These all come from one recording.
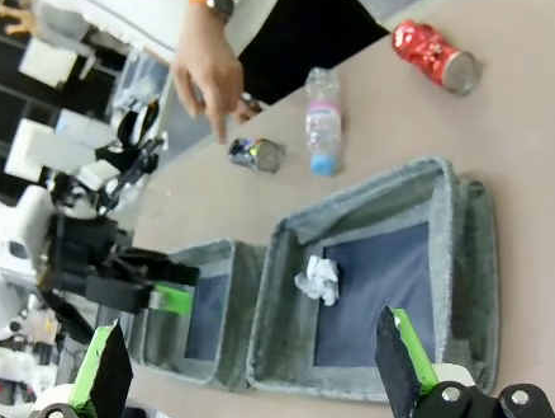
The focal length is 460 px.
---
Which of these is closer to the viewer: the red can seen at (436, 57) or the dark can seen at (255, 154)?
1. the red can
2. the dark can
1.
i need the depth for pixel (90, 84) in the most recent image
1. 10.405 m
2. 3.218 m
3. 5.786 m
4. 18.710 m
3.
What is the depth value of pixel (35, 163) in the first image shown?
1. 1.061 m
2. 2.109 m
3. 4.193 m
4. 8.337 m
3.
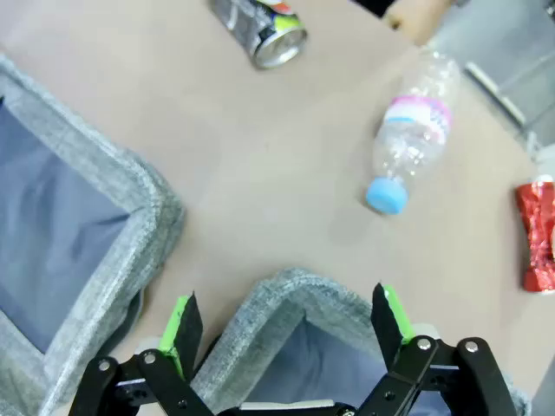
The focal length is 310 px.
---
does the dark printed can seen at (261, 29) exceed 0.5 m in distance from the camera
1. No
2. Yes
1.
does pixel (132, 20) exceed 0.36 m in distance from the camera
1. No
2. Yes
1.
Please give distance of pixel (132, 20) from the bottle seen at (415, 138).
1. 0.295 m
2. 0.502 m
1.
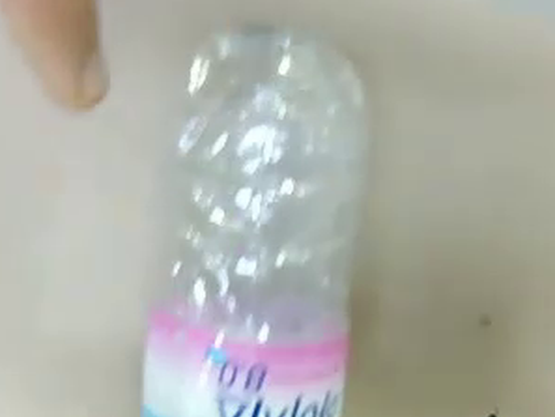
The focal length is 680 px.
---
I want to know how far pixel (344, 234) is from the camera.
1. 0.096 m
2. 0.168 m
2.
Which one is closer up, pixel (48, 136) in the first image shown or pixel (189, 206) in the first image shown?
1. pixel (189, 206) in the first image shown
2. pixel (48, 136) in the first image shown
1.
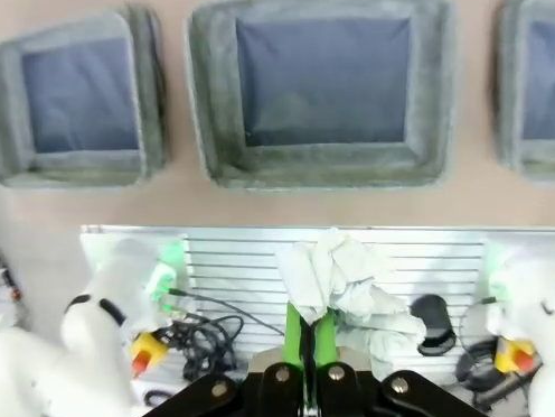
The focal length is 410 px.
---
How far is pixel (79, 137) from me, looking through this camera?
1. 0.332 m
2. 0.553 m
2.
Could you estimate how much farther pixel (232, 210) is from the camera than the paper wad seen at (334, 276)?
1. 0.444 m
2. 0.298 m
1.
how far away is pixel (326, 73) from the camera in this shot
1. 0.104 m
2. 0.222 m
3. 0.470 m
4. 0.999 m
3.
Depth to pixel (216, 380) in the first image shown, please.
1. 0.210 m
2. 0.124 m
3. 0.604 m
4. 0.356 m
3.
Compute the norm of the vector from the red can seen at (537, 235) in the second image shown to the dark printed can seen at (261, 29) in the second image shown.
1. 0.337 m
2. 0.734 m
1.
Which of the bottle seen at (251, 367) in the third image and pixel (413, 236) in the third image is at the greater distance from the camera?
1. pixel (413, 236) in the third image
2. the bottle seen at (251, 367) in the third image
1.
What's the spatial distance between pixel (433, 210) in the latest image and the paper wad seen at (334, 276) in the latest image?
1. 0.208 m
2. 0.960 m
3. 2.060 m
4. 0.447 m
4.
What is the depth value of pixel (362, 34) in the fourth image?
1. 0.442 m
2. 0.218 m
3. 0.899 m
1.
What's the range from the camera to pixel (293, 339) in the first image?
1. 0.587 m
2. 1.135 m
1.
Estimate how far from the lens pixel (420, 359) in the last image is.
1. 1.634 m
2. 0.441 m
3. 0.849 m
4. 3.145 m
3.
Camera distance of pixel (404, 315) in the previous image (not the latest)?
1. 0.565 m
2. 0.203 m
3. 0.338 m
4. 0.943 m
2.
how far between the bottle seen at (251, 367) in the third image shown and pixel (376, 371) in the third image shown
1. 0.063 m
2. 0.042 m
1.
